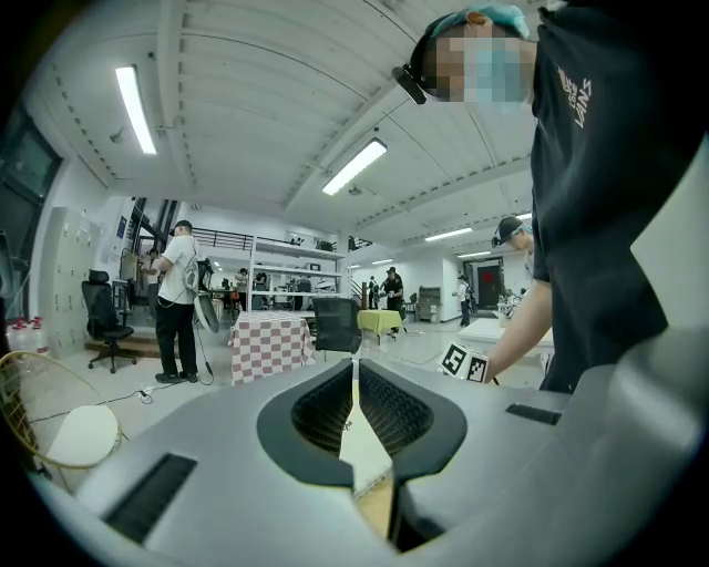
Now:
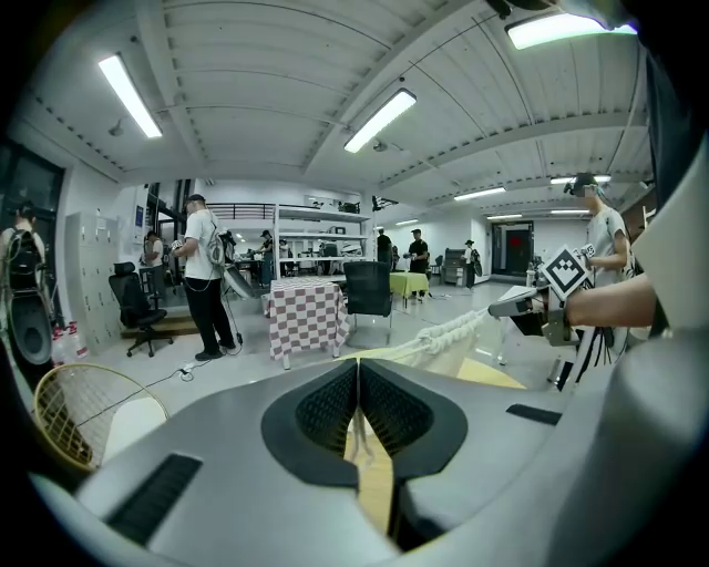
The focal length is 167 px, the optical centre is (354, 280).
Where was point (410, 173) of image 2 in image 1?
[384, 216]
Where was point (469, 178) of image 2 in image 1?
[438, 221]
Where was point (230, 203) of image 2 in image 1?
[213, 230]
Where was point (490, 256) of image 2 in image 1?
[462, 292]
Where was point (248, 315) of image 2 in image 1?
[216, 346]
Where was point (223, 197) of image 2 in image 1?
[206, 223]
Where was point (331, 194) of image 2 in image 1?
[310, 231]
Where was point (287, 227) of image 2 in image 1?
[265, 260]
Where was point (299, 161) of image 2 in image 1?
[281, 198]
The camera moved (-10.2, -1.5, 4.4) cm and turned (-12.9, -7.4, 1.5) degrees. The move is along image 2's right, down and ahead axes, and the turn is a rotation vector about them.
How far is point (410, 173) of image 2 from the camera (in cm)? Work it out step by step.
Match in image 1: (384, 216)
Lens distortion: too large to triangulate
Depth: about 306.6 cm
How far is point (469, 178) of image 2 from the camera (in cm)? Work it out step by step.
Match in image 1: (438, 221)
Lens distortion: too large to triangulate
Depth: about 305.3 cm
